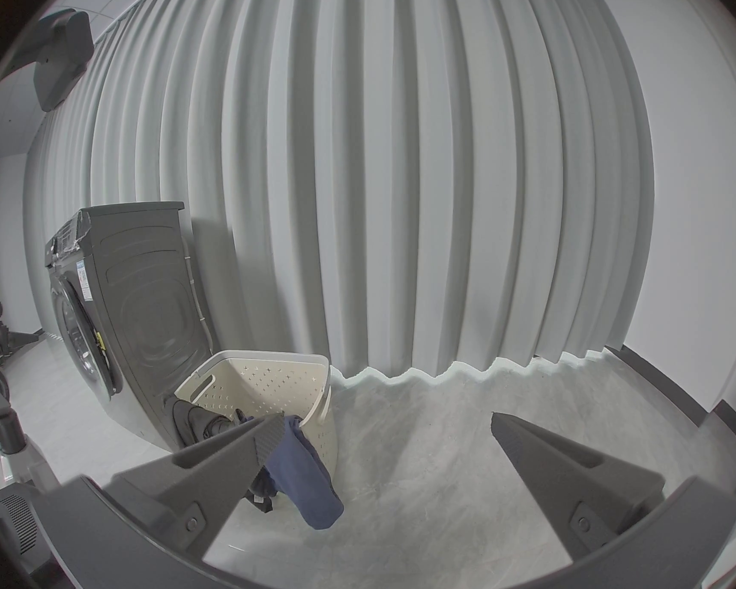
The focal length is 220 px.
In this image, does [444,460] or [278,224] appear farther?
[278,224]

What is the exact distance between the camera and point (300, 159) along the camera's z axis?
28.76 inches

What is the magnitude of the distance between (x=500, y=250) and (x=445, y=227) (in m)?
0.244

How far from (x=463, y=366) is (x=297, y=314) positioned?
812mm

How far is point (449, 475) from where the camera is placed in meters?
0.515

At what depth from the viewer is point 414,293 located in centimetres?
89.4

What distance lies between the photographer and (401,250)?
80.1 centimetres

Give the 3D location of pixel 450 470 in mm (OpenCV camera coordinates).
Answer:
(243, 533, 531)

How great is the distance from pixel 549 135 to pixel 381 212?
2.496 feet

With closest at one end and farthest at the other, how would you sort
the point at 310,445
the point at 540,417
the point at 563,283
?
the point at 310,445 < the point at 540,417 < the point at 563,283

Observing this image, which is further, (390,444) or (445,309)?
(445,309)

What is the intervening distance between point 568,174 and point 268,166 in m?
1.240

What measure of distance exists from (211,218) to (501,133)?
3.921ft

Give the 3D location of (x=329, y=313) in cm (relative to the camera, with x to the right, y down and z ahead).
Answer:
(-16.4, 8.1, 93.9)

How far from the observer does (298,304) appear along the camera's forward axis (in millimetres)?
877

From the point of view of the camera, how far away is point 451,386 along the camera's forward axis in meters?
0.903

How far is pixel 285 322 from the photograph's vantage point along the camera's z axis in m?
0.974

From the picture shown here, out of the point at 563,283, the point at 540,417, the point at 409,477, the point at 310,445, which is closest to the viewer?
the point at 310,445

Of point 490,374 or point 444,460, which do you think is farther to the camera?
point 490,374

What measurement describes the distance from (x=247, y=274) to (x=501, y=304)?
3.437 ft

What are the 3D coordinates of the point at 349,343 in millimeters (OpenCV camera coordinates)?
(-79, 204, 921)

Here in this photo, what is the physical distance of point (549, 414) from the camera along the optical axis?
0.648 m

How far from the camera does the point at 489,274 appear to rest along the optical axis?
32.23 inches
